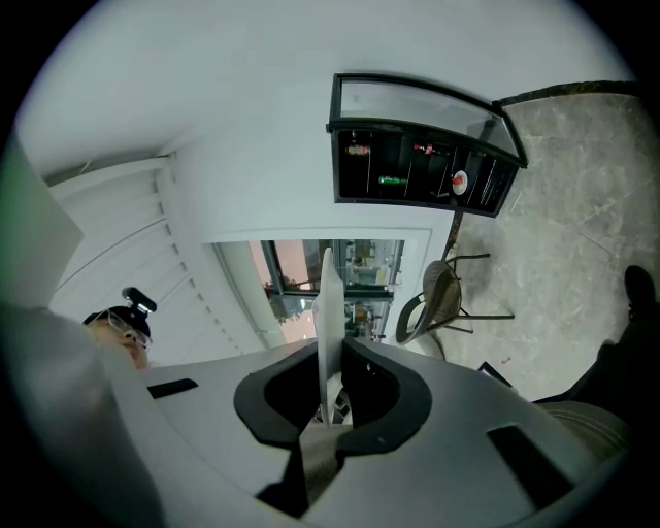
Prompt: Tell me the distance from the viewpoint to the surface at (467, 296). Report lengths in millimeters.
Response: Looks like 1009 mm.

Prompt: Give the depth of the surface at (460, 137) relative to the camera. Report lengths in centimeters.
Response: Maybe 45.8 cm.

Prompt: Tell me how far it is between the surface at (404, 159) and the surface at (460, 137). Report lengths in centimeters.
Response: Just about 35.9 cm.

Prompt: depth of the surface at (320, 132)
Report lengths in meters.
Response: Its depth is about 0.834 m.

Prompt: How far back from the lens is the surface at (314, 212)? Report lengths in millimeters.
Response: That's 1158 mm.

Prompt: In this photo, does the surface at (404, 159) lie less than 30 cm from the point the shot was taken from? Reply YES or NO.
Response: NO

